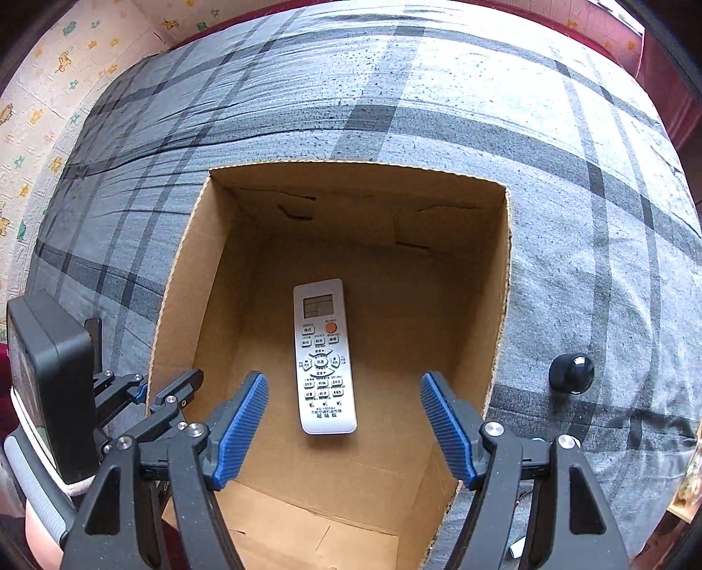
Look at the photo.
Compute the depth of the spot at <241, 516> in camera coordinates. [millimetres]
180 mm.
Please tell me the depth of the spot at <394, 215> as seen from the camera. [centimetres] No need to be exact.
19 cm.
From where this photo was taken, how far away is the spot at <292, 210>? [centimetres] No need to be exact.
22 cm.
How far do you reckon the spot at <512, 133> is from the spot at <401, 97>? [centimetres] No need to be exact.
15 cm.
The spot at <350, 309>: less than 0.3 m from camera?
Yes.
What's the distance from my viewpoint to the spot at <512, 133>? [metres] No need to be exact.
0.24 m.
